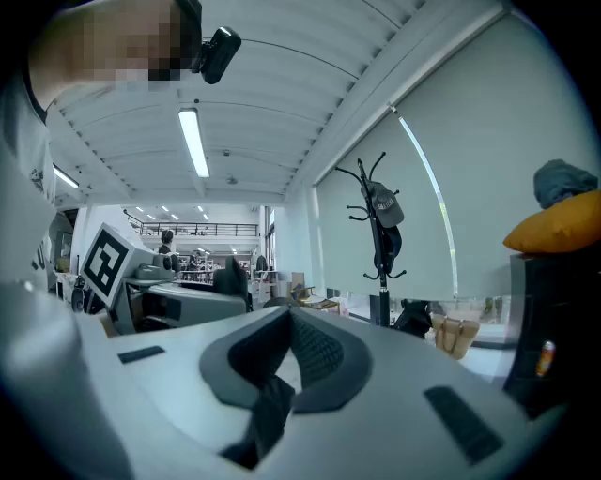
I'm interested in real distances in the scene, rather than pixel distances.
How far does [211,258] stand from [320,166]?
10.609ft

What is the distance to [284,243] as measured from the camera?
338.4 centimetres

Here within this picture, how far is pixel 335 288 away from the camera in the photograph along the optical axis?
193.4cm

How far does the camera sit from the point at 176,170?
1.911 metres

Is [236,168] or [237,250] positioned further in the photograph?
[237,250]

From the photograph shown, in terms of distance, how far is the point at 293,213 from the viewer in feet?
9.587

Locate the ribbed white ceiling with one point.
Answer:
(281, 103)

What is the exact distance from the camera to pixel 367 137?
1342 millimetres

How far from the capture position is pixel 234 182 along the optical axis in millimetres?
2072

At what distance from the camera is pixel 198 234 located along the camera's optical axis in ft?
10.625

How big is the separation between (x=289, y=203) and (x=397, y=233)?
271.7 centimetres

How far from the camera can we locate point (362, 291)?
1477mm

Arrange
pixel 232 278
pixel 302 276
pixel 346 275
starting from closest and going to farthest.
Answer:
1. pixel 232 278
2. pixel 346 275
3. pixel 302 276

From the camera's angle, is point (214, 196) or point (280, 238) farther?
point (280, 238)

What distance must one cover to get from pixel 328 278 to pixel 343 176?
4.960ft

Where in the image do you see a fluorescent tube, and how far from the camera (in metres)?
[192,141], 1.199 metres

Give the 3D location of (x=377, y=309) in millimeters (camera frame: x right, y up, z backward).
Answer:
(890, -776, -1337)

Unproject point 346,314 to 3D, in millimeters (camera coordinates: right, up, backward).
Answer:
(620, -915, -1545)

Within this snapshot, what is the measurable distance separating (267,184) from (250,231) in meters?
1.342
